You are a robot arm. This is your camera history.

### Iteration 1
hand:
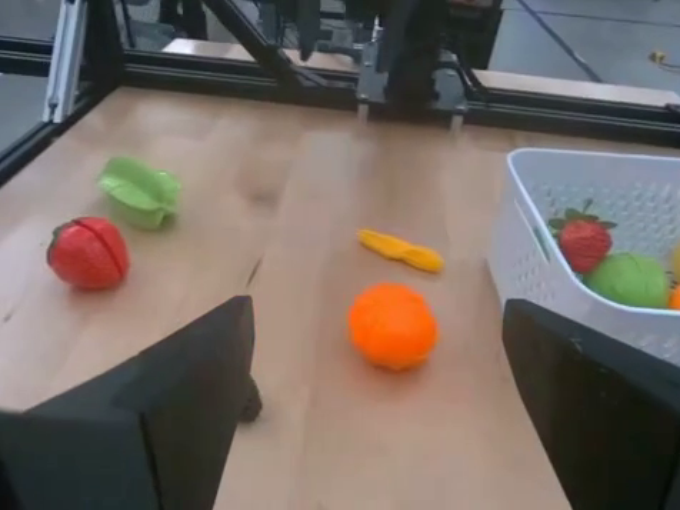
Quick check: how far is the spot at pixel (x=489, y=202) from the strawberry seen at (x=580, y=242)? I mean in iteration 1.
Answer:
Straight line: 11.3 cm.

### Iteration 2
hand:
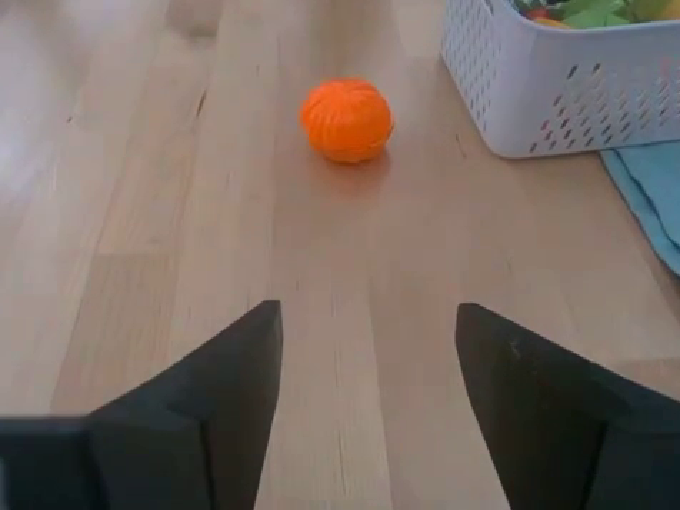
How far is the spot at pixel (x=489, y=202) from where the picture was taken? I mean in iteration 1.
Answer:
Its depth is about 42.6 cm.
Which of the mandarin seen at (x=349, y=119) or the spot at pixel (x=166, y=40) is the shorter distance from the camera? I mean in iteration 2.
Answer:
The mandarin seen at (x=349, y=119) is closest.
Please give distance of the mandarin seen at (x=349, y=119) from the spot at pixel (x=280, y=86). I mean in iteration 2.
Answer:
roughly 9.4 cm
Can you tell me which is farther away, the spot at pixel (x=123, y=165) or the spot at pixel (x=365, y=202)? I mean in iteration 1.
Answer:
The spot at pixel (x=365, y=202).
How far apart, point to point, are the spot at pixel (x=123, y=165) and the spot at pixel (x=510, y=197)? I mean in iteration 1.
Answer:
Approximately 27.6 cm.
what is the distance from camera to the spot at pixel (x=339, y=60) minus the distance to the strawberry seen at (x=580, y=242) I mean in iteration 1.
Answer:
My estimate is 32.3 cm.
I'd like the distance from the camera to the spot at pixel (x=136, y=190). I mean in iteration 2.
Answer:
The depth is 26.7 cm.
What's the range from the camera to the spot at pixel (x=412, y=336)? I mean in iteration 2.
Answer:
Depth: 21.5 cm.
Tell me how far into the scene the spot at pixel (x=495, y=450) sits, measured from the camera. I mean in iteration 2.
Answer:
The depth is 8.9 cm.
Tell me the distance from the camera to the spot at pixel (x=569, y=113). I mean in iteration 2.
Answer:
That's 24.3 cm.
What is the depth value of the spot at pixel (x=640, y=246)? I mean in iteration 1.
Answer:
36.3 cm.
